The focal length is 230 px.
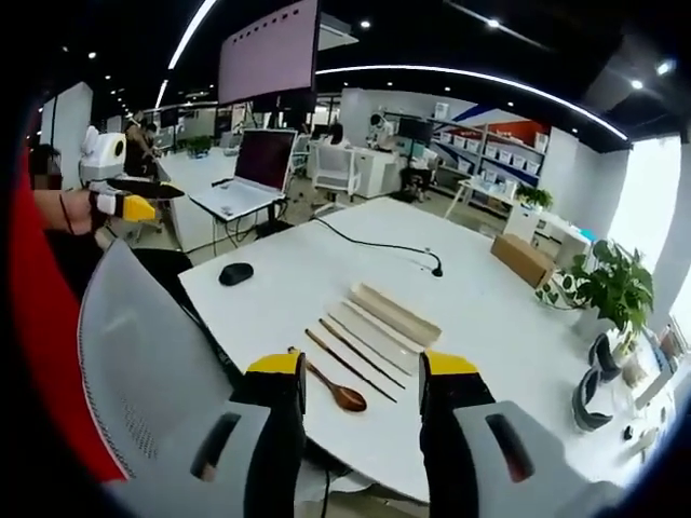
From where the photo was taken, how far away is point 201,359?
326 mm

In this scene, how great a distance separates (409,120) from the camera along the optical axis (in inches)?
154.89

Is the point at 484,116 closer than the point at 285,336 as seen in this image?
No

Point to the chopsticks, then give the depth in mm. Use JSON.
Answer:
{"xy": [346, 364], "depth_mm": 398}

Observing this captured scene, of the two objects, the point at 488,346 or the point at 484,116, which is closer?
the point at 488,346

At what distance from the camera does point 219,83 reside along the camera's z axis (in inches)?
27.32

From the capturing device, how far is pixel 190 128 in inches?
138.83

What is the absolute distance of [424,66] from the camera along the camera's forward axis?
3.191 metres

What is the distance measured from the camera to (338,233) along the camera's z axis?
2.848 ft

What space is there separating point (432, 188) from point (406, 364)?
18.665 feet

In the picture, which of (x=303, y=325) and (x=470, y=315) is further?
(x=470, y=315)

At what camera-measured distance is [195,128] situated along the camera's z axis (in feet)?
11.876

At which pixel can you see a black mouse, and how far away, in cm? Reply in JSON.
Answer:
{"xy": [236, 273], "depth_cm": 54.1}

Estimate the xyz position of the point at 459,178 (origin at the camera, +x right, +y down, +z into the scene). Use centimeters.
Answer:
(262.0, -188.9, 522.8)

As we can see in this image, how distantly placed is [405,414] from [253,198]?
80.6cm

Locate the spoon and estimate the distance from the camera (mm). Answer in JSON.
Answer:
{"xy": [330, 387], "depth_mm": 346}

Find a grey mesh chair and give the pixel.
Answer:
(151, 378)

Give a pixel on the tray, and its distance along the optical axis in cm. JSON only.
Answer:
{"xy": [395, 313], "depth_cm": 52.1}

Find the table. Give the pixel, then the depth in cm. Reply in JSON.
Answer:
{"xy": [292, 269], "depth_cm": 63.5}

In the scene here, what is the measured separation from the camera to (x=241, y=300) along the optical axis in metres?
0.493

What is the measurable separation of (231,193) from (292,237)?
32.1cm

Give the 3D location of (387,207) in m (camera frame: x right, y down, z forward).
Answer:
(0.164, -0.243, 1.220)

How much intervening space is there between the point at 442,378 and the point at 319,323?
1.412ft
